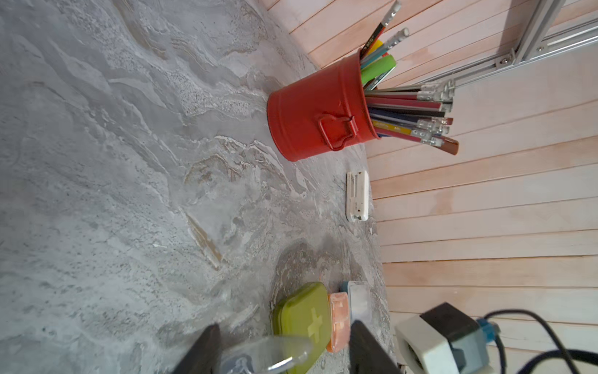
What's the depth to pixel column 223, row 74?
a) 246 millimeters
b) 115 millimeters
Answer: a) 246 millimeters
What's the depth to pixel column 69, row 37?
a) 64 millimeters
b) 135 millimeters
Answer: b) 135 millimeters
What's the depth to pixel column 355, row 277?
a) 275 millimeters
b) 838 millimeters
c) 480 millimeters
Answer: c) 480 millimeters
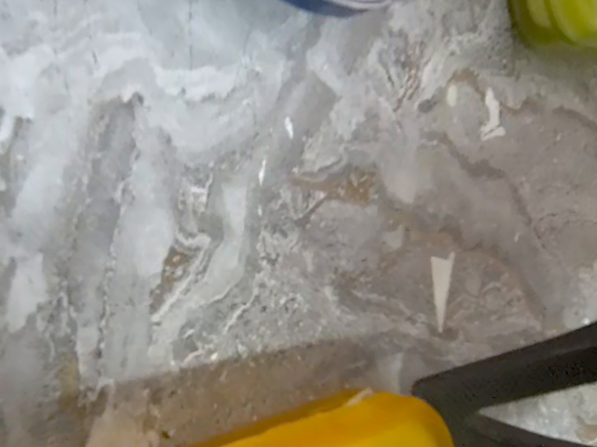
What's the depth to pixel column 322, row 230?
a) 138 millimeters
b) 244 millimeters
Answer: a) 138 millimeters
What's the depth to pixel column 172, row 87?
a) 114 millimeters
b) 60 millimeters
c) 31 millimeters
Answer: a) 114 millimeters
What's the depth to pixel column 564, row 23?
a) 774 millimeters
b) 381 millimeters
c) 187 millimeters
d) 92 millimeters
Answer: c) 187 millimeters
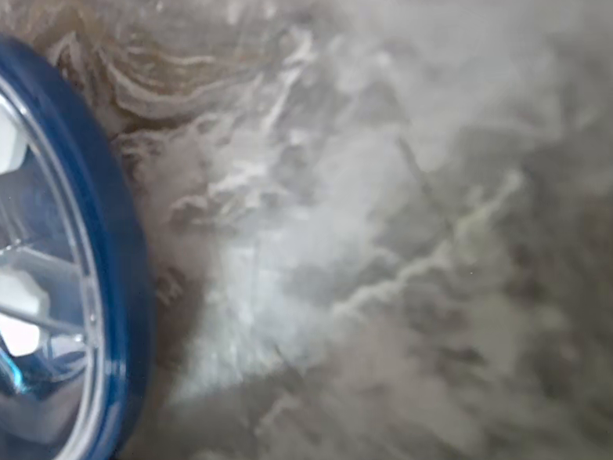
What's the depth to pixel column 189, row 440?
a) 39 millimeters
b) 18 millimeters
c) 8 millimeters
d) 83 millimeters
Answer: d) 83 millimeters
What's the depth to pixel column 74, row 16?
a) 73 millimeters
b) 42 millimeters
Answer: a) 73 millimeters
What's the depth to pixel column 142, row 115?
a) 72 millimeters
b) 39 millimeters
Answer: a) 72 millimeters
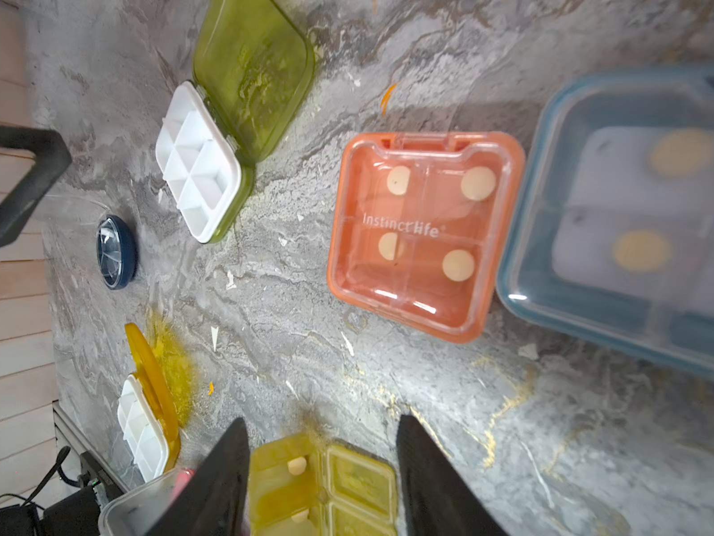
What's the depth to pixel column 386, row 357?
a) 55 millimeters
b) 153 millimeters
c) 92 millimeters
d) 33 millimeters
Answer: b) 153 millimeters
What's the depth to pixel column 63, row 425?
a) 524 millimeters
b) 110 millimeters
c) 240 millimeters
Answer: a) 524 millimeters
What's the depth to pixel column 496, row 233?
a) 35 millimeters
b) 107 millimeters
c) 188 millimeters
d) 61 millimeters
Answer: b) 107 millimeters
